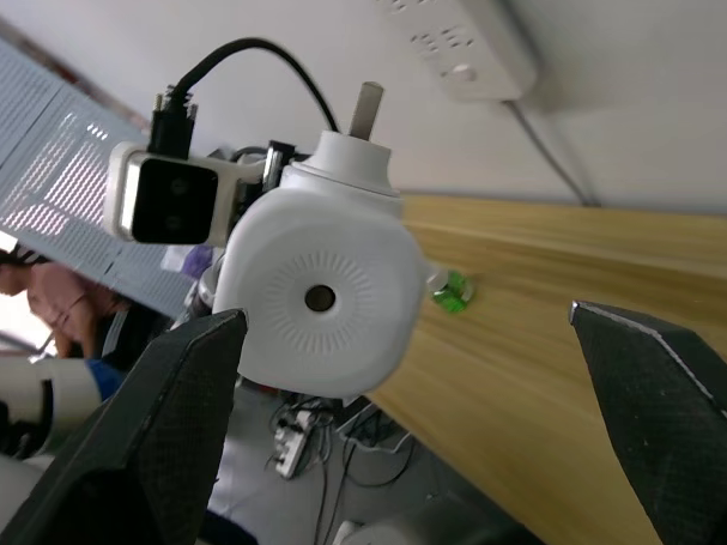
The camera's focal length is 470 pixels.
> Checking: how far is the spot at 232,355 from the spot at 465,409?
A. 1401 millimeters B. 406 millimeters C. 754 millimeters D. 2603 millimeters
B.
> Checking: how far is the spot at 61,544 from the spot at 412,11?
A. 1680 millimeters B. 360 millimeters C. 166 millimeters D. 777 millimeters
B.
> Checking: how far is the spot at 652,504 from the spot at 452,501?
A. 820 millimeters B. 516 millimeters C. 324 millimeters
B.
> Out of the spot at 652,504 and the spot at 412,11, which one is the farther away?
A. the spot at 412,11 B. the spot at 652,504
A.
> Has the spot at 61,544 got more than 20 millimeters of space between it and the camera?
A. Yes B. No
A.
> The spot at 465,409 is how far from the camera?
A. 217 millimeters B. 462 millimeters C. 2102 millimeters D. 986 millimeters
B.
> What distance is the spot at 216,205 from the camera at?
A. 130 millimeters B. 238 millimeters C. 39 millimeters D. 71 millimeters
B.
